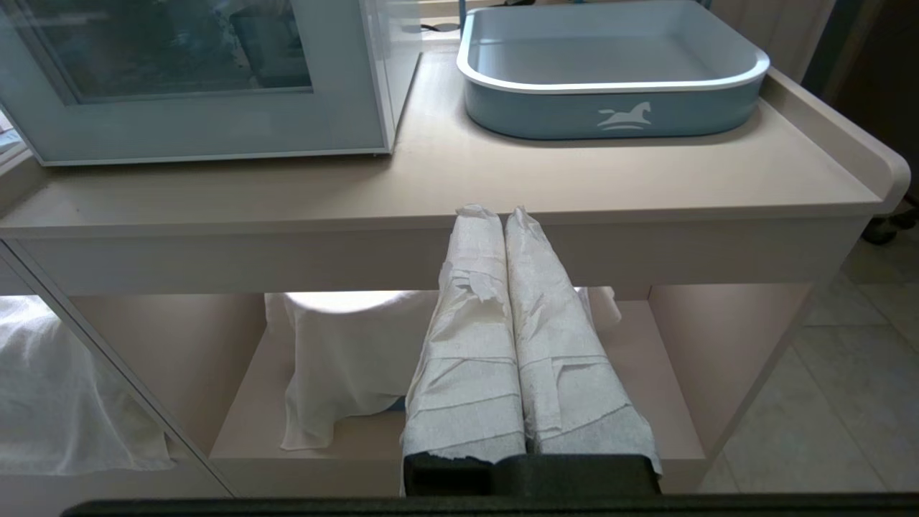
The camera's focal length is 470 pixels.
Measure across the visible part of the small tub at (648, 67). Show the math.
Real size ≈ 32.6 cm
Edge pixels: (463, 74), (769, 64)
Size in pixels = sqrt((769 - 463)^2 + (74 - 64)^2) = 306 px
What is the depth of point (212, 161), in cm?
50.6
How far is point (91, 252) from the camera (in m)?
0.460
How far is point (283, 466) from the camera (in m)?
0.789
